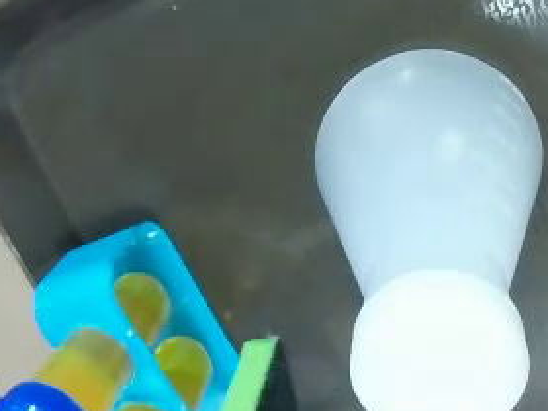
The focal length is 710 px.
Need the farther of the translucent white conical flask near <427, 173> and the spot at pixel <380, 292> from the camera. translucent white conical flask near <427, 173>
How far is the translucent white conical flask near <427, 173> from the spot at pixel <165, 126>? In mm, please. 126
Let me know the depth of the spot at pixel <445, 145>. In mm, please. 202
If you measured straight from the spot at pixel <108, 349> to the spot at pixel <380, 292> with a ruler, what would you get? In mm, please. 135
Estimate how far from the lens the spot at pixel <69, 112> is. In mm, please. 287
